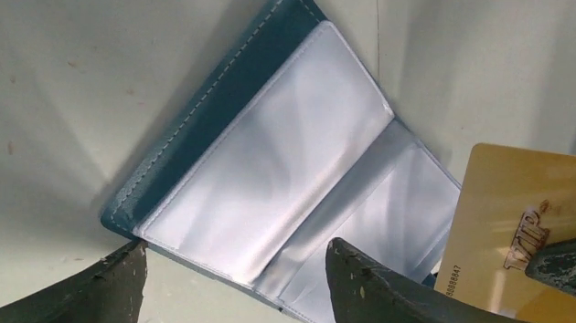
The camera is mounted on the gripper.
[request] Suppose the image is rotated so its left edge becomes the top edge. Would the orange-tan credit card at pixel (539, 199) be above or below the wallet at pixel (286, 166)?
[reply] below
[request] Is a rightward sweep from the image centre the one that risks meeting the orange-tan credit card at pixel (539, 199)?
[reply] yes
